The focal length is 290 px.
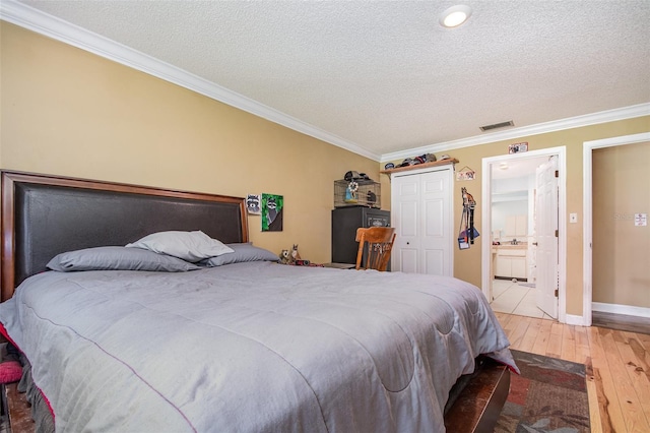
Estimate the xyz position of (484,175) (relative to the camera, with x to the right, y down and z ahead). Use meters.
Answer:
(2.23, -0.57, 4.06)

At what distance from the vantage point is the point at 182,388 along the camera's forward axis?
19.2 inches

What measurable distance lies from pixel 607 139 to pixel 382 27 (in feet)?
10.3

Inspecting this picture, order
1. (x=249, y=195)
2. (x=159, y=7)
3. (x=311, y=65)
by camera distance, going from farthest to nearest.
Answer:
(x=249, y=195)
(x=311, y=65)
(x=159, y=7)

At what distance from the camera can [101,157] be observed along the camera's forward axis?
6.88ft

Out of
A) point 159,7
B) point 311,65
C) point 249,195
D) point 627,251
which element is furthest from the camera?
point 627,251

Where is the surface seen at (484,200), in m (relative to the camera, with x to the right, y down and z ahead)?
(2.21, -0.22, 4.03)

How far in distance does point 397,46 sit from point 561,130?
109 inches

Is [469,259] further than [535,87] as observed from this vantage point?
Yes

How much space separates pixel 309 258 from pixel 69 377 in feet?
10.2

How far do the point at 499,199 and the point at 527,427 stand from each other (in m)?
7.78

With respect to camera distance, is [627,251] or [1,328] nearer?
[1,328]

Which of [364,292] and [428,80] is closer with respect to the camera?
[364,292]

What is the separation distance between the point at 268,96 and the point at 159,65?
0.96m

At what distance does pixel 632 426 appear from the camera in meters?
1.60

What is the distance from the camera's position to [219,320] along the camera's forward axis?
0.79 metres

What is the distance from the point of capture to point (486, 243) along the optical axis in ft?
13.1

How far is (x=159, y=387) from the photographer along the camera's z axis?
19.7 inches

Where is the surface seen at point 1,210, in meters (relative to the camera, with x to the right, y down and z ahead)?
(-1.84, -0.03, 1.66)

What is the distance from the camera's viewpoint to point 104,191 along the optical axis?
80.1 inches

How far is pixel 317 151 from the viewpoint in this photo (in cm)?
394

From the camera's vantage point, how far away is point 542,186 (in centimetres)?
402

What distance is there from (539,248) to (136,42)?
16.7 ft
